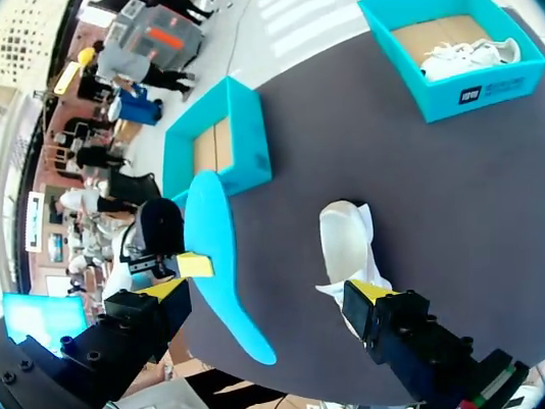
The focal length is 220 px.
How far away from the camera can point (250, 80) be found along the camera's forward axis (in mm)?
1798

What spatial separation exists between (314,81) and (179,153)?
0.548m

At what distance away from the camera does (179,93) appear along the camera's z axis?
274.8cm

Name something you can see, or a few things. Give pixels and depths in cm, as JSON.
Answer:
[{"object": "insole", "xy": [217, 227], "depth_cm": 20.2}, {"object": "shoe", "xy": [346, 238], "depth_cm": 36.2}]

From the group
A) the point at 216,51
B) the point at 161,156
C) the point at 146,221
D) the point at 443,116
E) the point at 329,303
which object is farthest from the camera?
the point at 161,156

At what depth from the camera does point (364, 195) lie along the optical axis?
1.383 ft

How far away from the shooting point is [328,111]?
19.17 inches

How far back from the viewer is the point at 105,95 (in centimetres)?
425.8

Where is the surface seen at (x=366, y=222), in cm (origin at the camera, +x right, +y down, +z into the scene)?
(19.0, 3.7, 40.3)

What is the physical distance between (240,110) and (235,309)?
479 millimetres

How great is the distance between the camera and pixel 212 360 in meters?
0.669

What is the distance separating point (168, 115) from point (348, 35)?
106.30 inches

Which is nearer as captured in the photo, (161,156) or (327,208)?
(327,208)

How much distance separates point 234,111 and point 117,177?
1.631 m

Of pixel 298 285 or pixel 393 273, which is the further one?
pixel 298 285

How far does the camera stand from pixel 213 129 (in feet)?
2.438

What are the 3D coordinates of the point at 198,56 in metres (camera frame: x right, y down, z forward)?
(-1.128, -2.290, 2.608)

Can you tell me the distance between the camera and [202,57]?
2.505 metres
